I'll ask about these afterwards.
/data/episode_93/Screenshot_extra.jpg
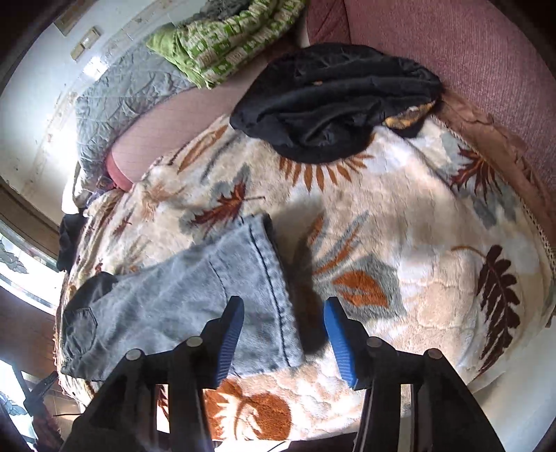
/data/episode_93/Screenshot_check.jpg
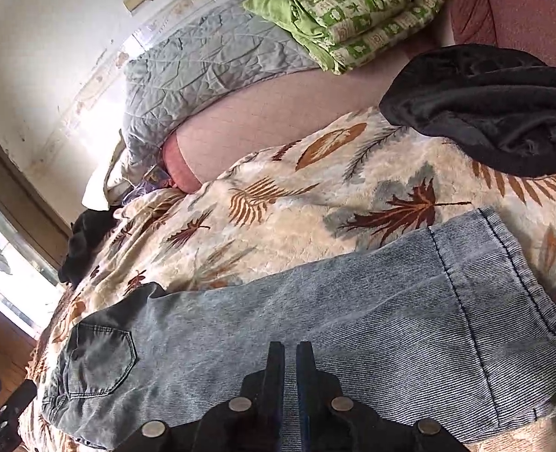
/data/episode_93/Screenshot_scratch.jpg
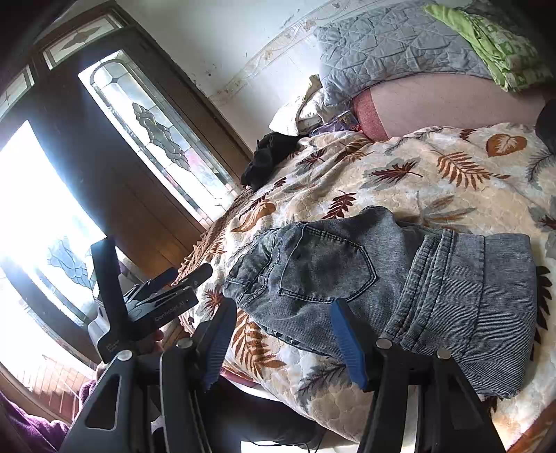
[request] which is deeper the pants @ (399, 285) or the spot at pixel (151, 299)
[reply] I think the pants @ (399, 285).
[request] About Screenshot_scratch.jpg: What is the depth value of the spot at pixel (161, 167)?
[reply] Around 100.2 cm.
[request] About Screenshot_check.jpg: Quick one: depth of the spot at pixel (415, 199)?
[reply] About 27.7 cm from the camera.
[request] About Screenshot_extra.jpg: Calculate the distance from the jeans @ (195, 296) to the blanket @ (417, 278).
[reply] Just about 22.5 cm.
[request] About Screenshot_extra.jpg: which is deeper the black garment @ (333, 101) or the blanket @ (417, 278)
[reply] The black garment is the farther one.
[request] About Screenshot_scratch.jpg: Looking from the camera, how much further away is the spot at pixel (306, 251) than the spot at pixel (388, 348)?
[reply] Close to 24.6 cm.
